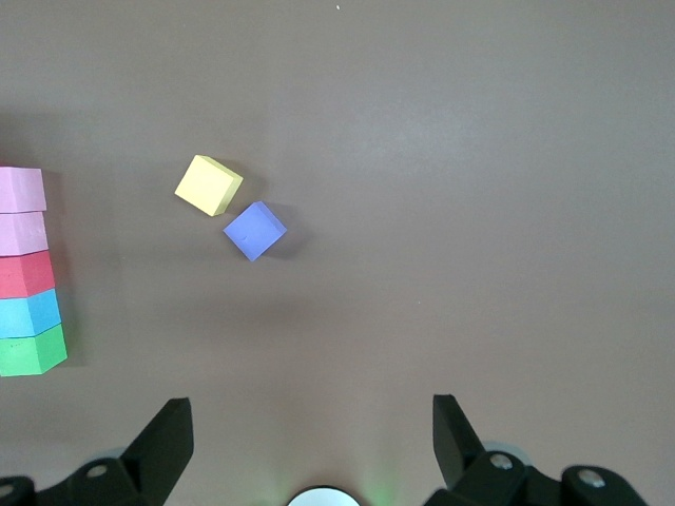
the point at <54, 170> depth (from camera) = 24.1 in
the point at <255, 297> distance from lens = 25.5 in
viewer distance to the point at <370, 71> = 23.2 in
the point at <446, 298> z distance from camera = 25.6 in
distance camera to the point at <178, 147> = 23.9 in
the point at <178, 147> to the point at <374, 454> straight line = 23.4 in
the point at <374, 454> z-depth = 27.5 in
